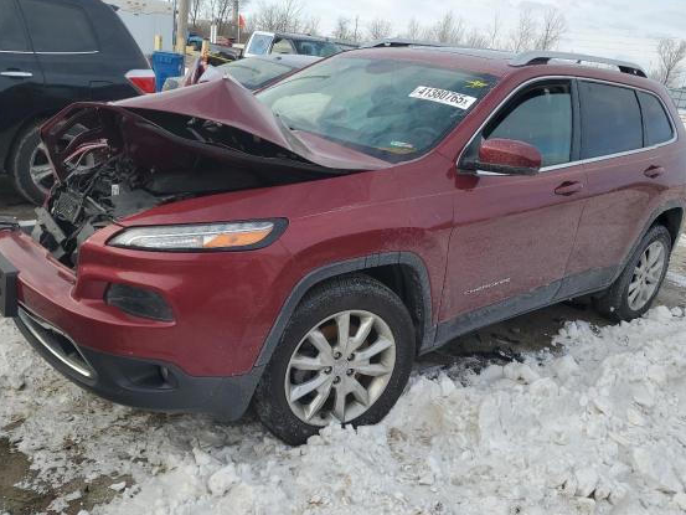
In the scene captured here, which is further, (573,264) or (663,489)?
(573,264)

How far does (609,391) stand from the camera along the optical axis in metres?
3.58

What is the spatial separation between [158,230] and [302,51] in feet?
41.9

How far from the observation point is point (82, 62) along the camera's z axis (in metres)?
5.97

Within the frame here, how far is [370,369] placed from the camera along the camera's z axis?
9.76ft

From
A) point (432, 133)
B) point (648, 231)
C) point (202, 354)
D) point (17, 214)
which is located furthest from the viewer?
point (17, 214)

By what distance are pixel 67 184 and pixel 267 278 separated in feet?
4.55

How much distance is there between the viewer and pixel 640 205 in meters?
4.48

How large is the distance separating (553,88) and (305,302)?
2063mm

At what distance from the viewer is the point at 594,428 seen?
3.19 m

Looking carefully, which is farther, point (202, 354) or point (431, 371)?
point (431, 371)

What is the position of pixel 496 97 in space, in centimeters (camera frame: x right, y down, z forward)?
(78, -81, 337)

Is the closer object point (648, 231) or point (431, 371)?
point (431, 371)

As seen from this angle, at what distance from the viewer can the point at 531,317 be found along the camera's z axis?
15.9 feet

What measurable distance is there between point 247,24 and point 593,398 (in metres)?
74.9

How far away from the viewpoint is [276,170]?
2645 mm

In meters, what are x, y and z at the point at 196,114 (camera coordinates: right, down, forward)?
(-0.55, -0.54, 2.54)

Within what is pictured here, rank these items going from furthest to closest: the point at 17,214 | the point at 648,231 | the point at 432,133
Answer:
the point at 17,214, the point at 648,231, the point at 432,133

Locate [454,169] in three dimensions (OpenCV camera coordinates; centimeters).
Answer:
(52, -41, 314)

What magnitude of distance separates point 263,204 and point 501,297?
1585 millimetres

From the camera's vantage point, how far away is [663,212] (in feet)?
16.0

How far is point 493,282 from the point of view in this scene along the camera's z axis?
11.4 feet

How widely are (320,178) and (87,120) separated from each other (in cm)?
139
